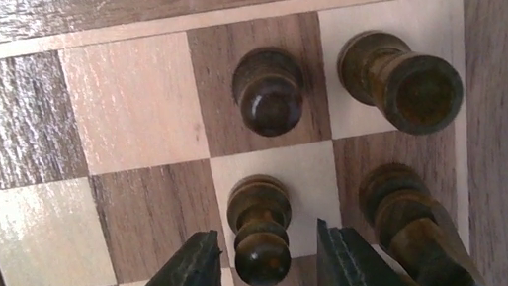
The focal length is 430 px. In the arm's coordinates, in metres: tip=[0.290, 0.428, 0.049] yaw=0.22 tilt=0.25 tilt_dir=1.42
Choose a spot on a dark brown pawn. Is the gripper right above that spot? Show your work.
Dark brown pawn: at (257, 207)
Spot straight below the gripper: (278, 253)
Gap right in the image ≈ -0.005 m
Gap up in the image ≈ 0.010 m
Image right, in the arm's axes = (cos(yaw), sin(yaw)) = (cos(0.22), sin(0.22)) = (0.976, 0.218)
Image up, in the arm's axes = (-sin(yaw), cos(yaw)) = (-0.218, 0.976)
Move = gap right × image right + gap up × image up = -0.005 × (0.976, 0.218) + 0.010 × (-0.218, 0.976) = (-0.007, 0.009) m
Target = tip + move = (0.290, 0.428) + (-0.007, 0.009) = (0.283, 0.437) m
Distance to move = √((-0.007)² + 0.009²) = 0.011 m
Lined up (within 0.02 m)? 0.011 < 0.02, so yes
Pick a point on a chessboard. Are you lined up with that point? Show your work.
Chessboard: at (56, 147)
Spot straight below the gripper: (278, 253)
Gap right in the image ≈ -0.052 m
Gap up in the image ≈ 0.023 m
Image right, in the arm's axes = (cos(yaw), sin(yaw)) = (cos(0.22), sin(0.22)) = (0.976, 0.218)
Image up, in the arm's axes = (-sin(yaw), cos(yaw)) = (-0.218, 0.976)
Move = gap right × image right + gap up × image up = -0.052 × (0.976, 0.218) + 0.023 × (-0.218, 0.976) = (-0.056, 0.011) m
Target = tip + move = (0.290, 0.428) + (-0.056, 0.011) = (0.234, 0.439) m
Distance to move = √((-0.056)² + 0.011²) = 0.057 m
Lined up (within 0.02 m)? 0.057 ≥ 0.02, so no
